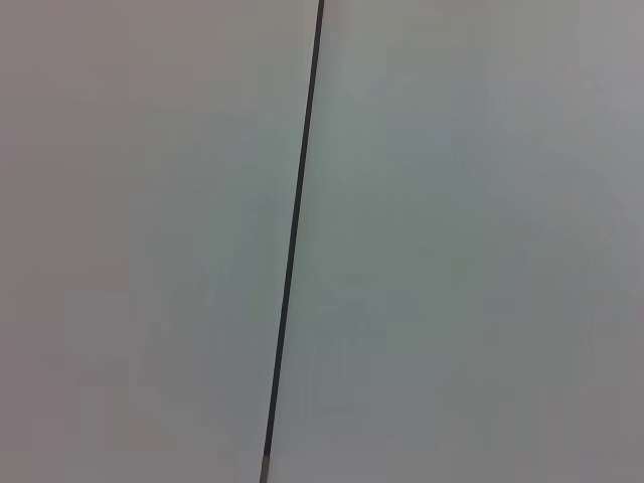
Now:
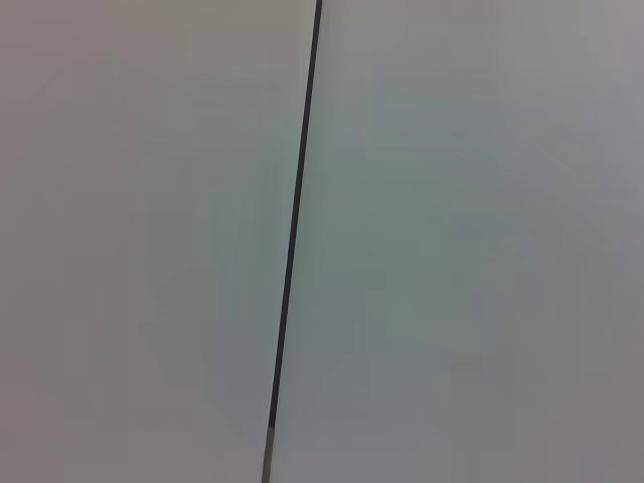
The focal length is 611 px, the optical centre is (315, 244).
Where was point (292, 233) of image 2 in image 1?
[289, 264]
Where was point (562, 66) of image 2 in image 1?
[550, 105]
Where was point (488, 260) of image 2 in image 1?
[479, 291]
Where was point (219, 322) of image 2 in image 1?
[218, 350]
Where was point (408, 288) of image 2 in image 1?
[401, 317]
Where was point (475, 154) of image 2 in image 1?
[466, 188]
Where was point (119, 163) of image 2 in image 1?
[123, 196]
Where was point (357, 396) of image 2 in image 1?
[352, 424]
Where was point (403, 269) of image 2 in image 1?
[396, 299]
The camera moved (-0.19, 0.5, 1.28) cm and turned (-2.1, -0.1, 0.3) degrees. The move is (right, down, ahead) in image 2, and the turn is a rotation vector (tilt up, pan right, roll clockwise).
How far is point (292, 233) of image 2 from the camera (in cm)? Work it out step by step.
In image 1: (289, 264)
Lens distortion: small
Corrected for the turn = (289, 264) rotated by (2.1, 0.1, -0.3) degrees = (290, 242)
Parallax in y = 242 - 233 = 9 px, too small to triangulate
Depth: about 40.9 cm
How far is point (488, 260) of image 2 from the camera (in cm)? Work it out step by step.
In image 1: (479, 291)
Lens distortion: small
Corrected for the turn = (479, 291) rotated by (2.1, 0.1, -0.3) degrees = (480, 268)
Parallax in x = 480 - 488 = -8 px, too small to triangulate
Depth: about 38.8 cm
